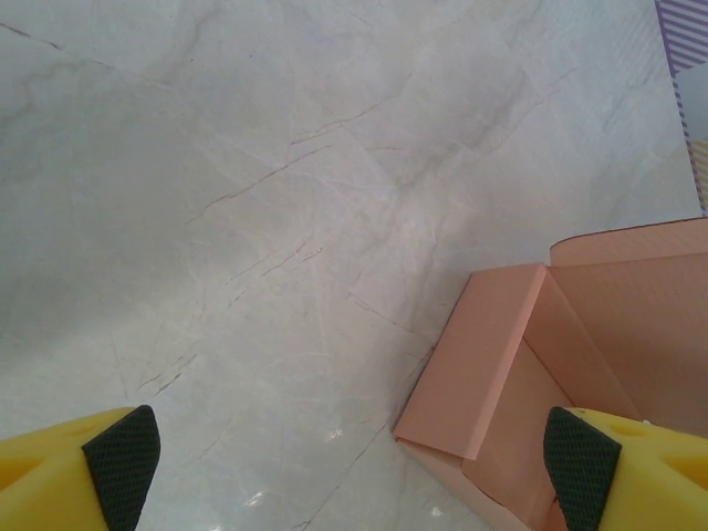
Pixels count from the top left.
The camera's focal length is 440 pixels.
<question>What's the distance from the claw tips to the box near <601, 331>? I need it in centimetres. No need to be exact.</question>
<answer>~18 cm</answer>
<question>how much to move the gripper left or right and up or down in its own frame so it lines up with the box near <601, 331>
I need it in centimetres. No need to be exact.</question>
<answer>right by 13 cm / down by 6 cm</answer>
